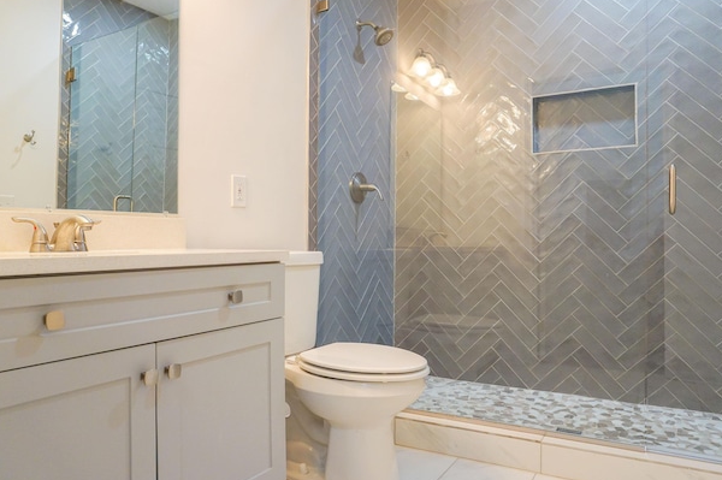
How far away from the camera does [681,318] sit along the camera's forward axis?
2406mm

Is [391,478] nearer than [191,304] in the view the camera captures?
No

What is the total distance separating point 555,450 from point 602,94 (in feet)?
5.83

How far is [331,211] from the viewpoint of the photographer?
232 cm

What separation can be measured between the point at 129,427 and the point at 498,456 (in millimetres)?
1443

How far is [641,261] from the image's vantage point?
2.49 metres

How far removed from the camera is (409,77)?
289cm

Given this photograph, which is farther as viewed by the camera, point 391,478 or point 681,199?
point 681,199

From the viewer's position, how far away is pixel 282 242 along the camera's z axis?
211cm

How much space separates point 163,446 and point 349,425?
0.69 meters

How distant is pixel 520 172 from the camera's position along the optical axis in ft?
8.95

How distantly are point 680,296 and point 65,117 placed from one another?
2.64 metres

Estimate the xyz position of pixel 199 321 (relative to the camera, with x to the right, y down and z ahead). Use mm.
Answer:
(-393, 199, 1224)

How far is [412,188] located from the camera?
2.91m

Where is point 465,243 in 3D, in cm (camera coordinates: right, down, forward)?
(59, 2, 284)

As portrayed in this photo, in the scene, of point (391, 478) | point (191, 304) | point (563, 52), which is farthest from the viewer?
point (563, 52)

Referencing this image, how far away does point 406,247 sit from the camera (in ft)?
9.52

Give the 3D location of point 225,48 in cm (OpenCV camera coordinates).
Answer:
(-51, -73, 192)

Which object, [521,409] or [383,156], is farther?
[383,156]

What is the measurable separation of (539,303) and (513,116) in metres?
1.02

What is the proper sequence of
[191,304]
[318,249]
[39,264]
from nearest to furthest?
[39,264]
[191,304]
[318,249]

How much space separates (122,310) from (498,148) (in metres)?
2.23

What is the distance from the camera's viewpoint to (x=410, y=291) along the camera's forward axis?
290cm
